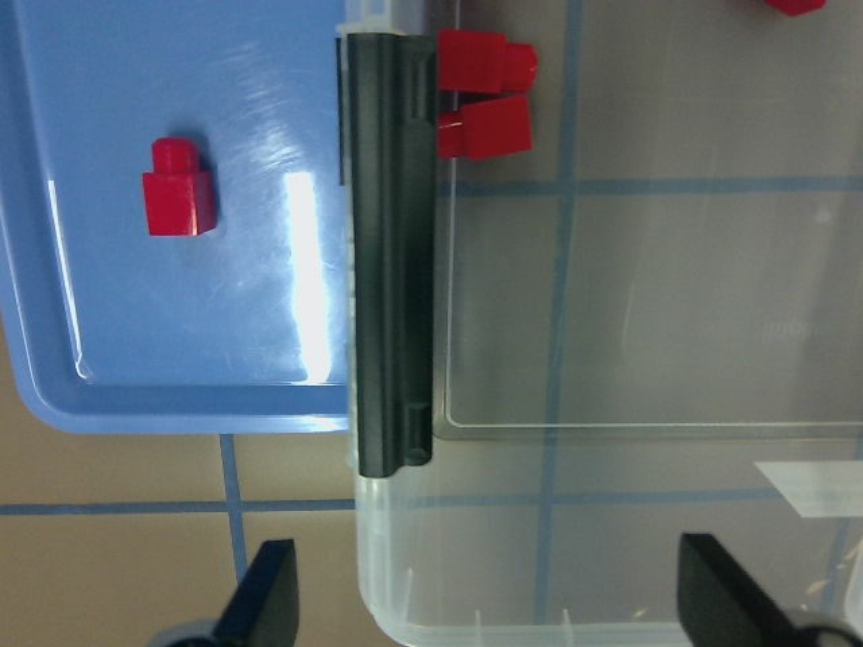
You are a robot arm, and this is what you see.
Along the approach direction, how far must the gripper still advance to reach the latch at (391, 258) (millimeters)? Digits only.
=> 94
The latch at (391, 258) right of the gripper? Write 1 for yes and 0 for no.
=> 0
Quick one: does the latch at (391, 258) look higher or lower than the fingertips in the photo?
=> higher
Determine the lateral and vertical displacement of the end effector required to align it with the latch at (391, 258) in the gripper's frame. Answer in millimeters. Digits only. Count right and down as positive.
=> -30, -74
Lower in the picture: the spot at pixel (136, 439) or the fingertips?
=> the fingertips
